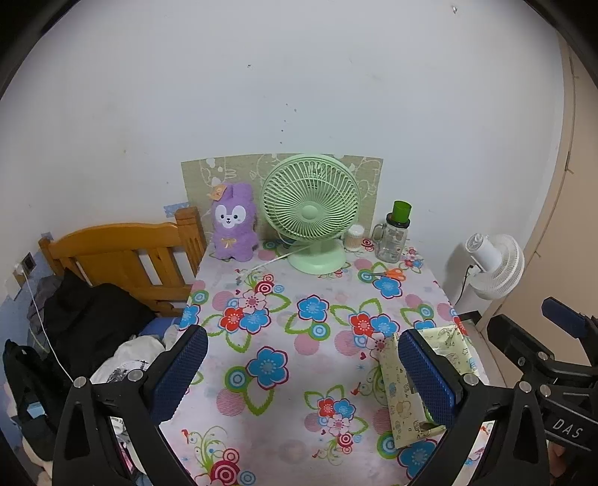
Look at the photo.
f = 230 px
Split the photo with one vertical cut so the green desk fan at (310,194) and the white fan at (497,255) land in different parts: is the green desk fan at (310,194) in the right or left part?
left
Pulled directly away from the camera, would the green desk fan at (310,194) lead the way ahead of the white fan at (497,255)?
no
If the white fan at (497,255) is handed over to where the green desk fan at (310,194) sits, which way does it travel in the image, right or left?
left
Would a camera move just long enough to touch the white fan at (497,255) be too short to touch the green desk fan at (310,194)?
no
To find the green patterned box at (410,417) in a copy of this photo rotated 180 degrees, should you look on the left or right?
left
